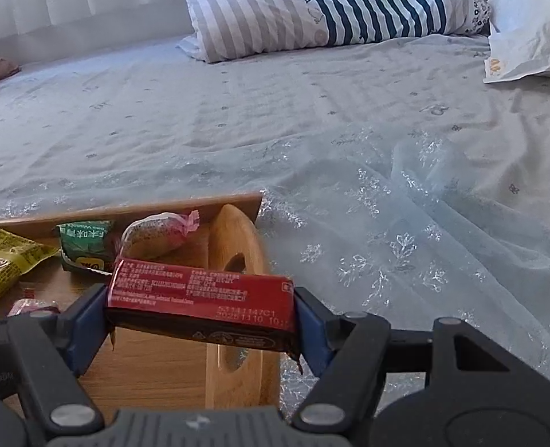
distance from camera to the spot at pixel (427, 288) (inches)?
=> Approximately 9.6 in.
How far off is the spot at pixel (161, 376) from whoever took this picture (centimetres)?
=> Estimated at 20.6 cm.
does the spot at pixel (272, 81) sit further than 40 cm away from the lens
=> Yes
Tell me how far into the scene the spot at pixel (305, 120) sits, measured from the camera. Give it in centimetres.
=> Around 55.5 cm.
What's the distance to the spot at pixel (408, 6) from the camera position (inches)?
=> That's 41.4 in.
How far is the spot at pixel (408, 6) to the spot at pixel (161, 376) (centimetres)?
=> Somewhere around 117.1 cm.
